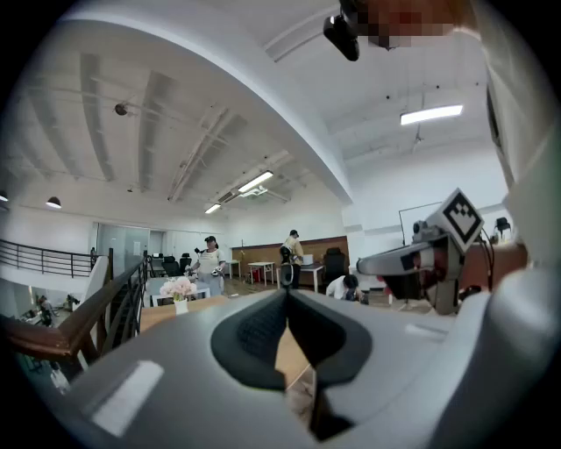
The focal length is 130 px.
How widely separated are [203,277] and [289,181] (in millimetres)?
3339

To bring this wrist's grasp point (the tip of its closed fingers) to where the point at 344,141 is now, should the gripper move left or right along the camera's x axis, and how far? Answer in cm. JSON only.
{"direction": "right", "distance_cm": 131.3}

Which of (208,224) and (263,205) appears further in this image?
(208,224)

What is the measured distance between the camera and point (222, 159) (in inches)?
115.59

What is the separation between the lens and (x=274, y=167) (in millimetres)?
3074

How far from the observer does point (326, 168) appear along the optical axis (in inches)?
60.64

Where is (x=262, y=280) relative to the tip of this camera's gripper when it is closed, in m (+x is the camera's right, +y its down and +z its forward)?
(-0.815, 2.031, 4.593)

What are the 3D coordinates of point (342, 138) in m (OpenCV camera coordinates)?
(1.231, -1.817, 2.388)

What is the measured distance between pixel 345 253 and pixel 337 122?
294.3 cm

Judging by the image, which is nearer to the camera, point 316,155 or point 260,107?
point 260,107

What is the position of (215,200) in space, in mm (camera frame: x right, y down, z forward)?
(-2774, -978, 4935)

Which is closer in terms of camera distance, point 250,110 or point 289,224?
point 250,110

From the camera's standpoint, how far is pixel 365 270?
0.16 meters

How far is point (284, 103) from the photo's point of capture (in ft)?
2.97

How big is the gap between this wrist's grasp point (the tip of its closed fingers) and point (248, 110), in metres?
1.11

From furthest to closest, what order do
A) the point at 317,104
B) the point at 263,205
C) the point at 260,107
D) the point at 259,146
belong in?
the point at 263,205 > the point at 259,146 > the point at 317,104 > the point at 260,107

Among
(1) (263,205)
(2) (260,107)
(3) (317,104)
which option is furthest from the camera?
(1) (263,205)

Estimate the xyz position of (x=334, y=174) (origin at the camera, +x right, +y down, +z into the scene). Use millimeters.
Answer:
(696, -701, 1704)

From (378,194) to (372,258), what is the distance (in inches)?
136.04

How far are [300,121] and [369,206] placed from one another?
8.744 ft

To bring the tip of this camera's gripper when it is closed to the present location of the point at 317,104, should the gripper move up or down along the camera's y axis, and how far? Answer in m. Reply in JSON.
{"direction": "up", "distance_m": 2.056}

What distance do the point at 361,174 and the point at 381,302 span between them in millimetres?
2960

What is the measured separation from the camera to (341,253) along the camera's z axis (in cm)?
305.0

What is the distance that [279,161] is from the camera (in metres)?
2.93

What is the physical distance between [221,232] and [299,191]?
14.617 ft

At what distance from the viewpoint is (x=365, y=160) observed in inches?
115.43

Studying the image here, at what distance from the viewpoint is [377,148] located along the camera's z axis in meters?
2.47
